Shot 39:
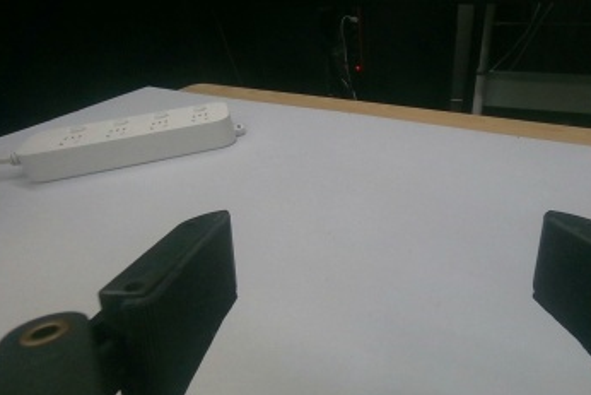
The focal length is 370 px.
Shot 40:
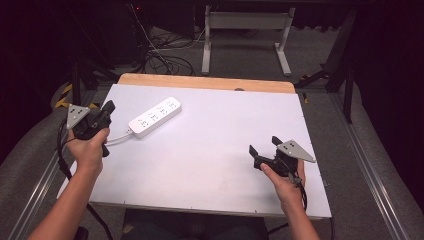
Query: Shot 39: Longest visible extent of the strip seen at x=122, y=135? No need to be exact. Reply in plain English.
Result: From one end to the other, the strip seen at x=122, y=135 is roughly 0.23m.
